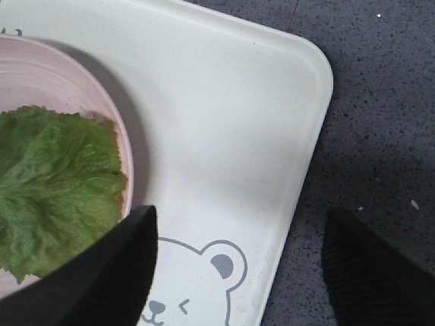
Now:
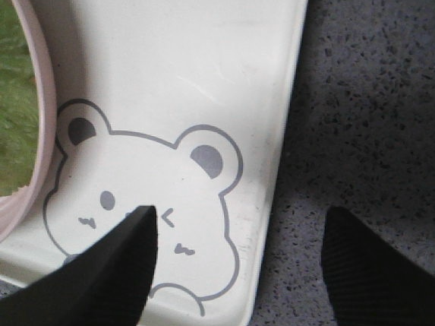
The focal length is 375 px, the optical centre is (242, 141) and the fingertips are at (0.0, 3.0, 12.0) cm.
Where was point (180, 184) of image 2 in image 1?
[198, 281]
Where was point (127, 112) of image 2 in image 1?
[171, 225]
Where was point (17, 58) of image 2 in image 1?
[107, 180]
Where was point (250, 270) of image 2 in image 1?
out of view
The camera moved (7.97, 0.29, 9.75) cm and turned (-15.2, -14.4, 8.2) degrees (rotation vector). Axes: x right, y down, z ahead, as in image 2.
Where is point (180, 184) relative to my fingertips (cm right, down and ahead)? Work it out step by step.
Same point in image 1: (198, 281)
Lens distortion: small
With the camera's turn undone = (198, 281) rotated by (15.2, 14.4, -8.2) degrees = (305, 174)
Parallax in x = 305 - 180 = 125 px
Pixels from centre = 305 - 242 = 63 px
Depth = (focal length · move right - pixels from centre · move ahead) / parallax = (375 · 7.97 - 63 · 9.75) / 125 = (2988.75 - 614.25) / 125 = 2374.5 / 125 = 19.0 cm
Right of the camera = (x - centre x) · depth / focal length = (180 - 242) · 19.0 / 375 = -3.1 cm
Down from the camera = (y - centre y) · depth / focal length = (184 - 141) · 19.0 / 375 = 2.2 cm
Offset = (right, down, depth) - fingertips = (-3.1, 2.2, 19.0) - (0.0, 3.0, 12.0) = (-3.1, -0.8, 7.0) cm
Would the fingertips close on that exact spot? no
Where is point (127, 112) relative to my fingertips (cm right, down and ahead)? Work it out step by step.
Same point in image 1: (171, 225)
Lens distortion: small
With the camera's turn undone = (171, 225) rotated by (15.2, 14.4, -8.2) degrees = (272, 126)
Parallax in x = 272 - 127 = 145 px
Pixels from centre = 272 - 242 = 30 px
Depth = (focal length · move right - pixels from centre · move ahead) / parallax = (375 · 7.97 - 30 · 9.75) / 145 = (2988.75 - 292.5) / 145 = 2696.25 / 145 = 18.6 cm
Right of the camera = (x - centre x) · depth / focal length = (127 - 242) · 18.6 / 375 = -5.7 cm
Down from the camera = (y - centre y) · depth / focal length = (112 - 141) · 18.6 / 375 = -1.4 cm
Offset = (right, down, depth) - fingertips = (-5.7, -1.4, 18.6) - (0.0, 3.0, 12.0) = (-5.7, -4.4, 6.6) cm
Would the fingertips close on that exact spot? no
